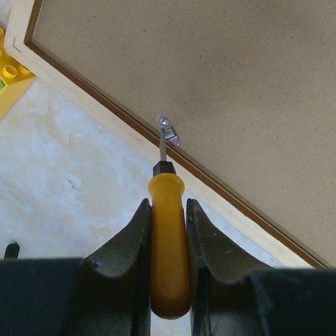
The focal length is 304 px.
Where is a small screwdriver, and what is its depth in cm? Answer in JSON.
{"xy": [168, 245], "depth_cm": 11.3}
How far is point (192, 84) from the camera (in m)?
0.20
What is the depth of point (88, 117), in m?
0.24
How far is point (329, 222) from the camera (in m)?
0.21
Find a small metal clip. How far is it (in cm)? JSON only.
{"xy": [169, 130], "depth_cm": 21.8}
